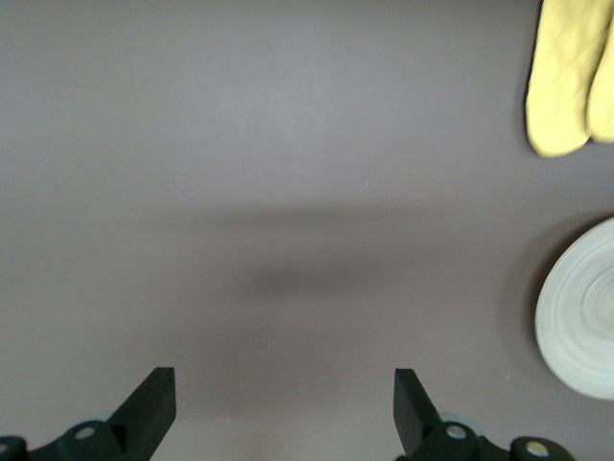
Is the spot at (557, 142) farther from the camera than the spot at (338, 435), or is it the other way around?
spot at (338, 435)
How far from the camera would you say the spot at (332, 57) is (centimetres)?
48.6
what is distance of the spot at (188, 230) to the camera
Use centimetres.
53.4
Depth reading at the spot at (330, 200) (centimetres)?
52.8
